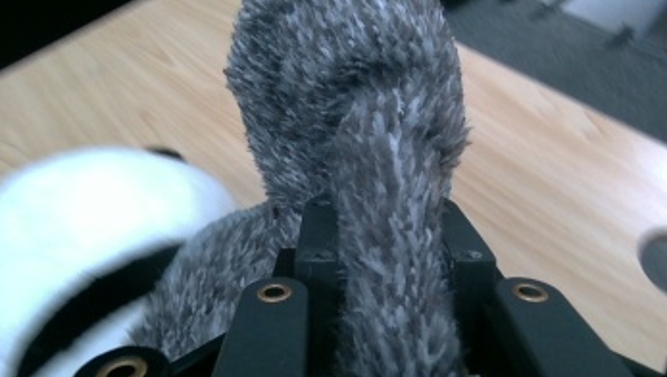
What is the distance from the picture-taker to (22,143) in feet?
1.21

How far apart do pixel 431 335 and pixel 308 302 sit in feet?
0.07

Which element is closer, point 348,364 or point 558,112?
point 348,364

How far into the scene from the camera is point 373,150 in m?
0.08

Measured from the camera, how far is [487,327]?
72 millimetres

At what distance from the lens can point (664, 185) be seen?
28.0cm

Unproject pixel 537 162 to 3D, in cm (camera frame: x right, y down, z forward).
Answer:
(14.9, -1.9, 30.1)

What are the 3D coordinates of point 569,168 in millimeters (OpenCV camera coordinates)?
(170, -14, 296)

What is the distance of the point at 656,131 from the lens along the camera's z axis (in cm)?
110.3

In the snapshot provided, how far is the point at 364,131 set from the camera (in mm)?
86

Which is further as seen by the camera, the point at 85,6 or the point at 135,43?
the point at 85,6

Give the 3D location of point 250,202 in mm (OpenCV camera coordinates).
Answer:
(-60, 11, 306)

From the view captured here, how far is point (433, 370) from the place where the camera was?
0.07m

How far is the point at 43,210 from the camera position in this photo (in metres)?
0.18

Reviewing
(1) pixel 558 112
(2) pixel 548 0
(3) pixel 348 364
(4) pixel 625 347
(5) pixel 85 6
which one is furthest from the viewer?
(2) pixel 548 0

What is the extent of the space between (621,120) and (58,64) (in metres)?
1.29

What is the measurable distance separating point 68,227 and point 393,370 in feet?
0.52

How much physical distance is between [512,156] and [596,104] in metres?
1.09

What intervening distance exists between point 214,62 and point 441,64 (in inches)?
13.97

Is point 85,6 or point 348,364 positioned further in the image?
point 85,6

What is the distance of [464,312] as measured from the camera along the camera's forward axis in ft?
0.25

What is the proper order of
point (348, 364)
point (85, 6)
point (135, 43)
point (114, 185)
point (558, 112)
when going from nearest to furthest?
point (348, 364)
point (114, 185)
point (558, 112)
point (135, 43)
point (85, 6)

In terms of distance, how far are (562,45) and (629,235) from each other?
1295mm
